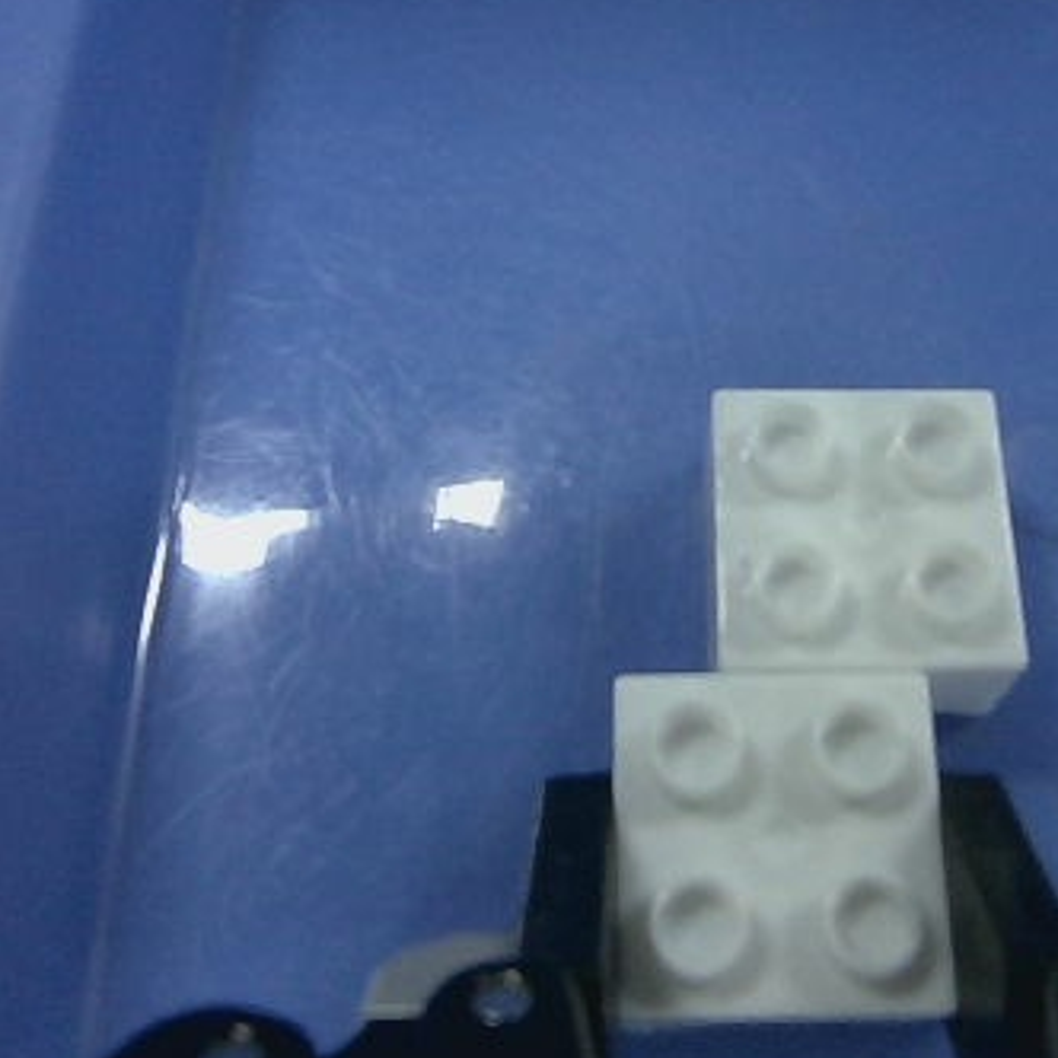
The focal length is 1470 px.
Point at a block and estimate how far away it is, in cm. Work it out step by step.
Location: (779, 890)
Edge pixels: (779, 677), (784, 1018)
Size in pixels = sqrt((784 - 779)^2 + (1018 - 677)^2) = 341 px
Real size ≈ 3.1 cm
Distance = focal length * real size / size in pixels = 1470 * 3.1 / 341 = 13.4 cm
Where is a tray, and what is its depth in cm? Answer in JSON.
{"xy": [546, 7], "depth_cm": 21.8}
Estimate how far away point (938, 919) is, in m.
0.131
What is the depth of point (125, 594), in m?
0.170
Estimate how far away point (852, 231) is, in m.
0.200
